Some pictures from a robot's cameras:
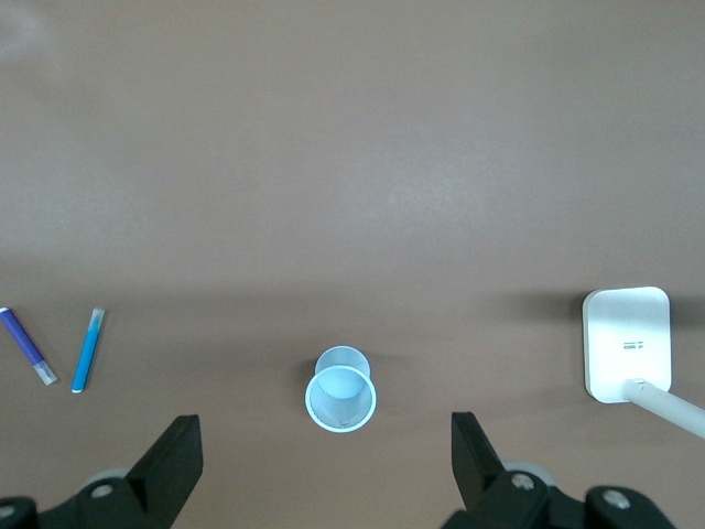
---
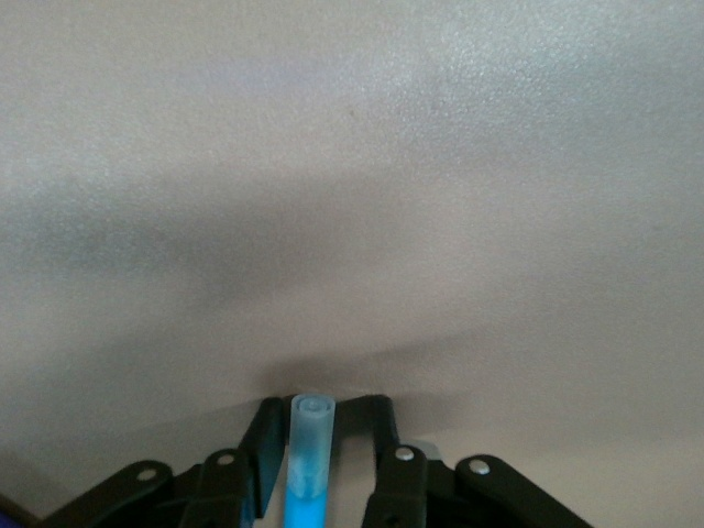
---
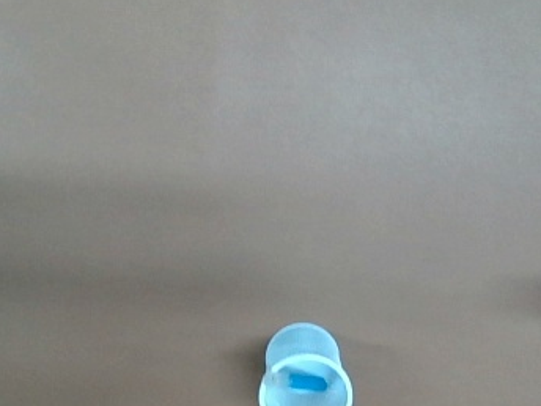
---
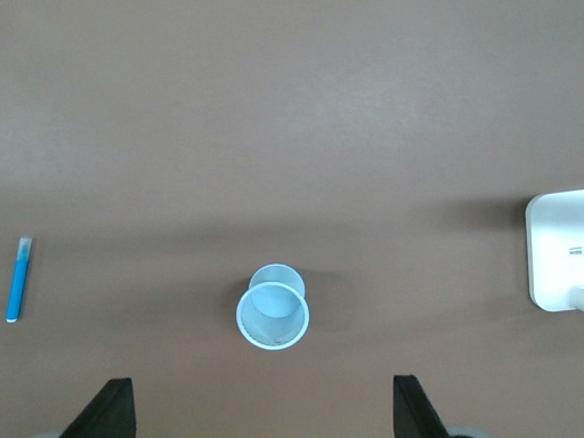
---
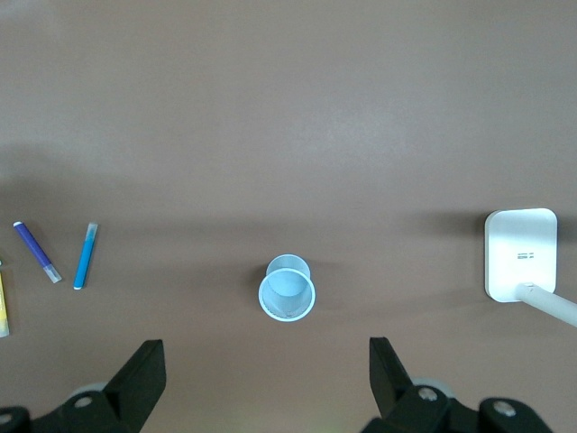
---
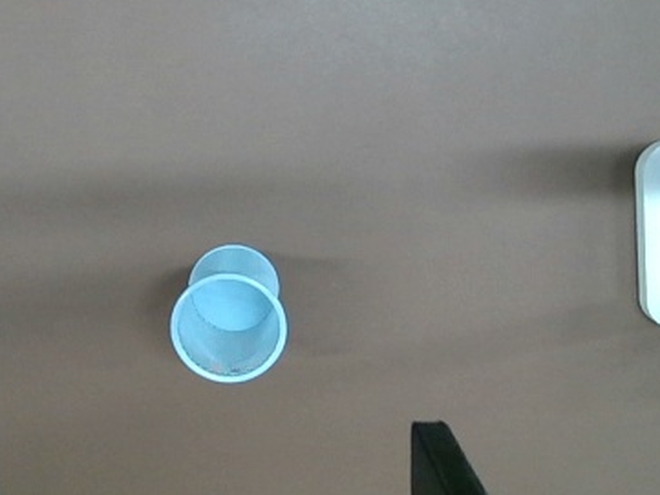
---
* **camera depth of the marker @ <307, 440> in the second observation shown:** 6 in
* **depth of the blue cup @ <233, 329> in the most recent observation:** 25 in
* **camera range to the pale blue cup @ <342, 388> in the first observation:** 24 in
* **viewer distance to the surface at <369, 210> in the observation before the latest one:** 25 in
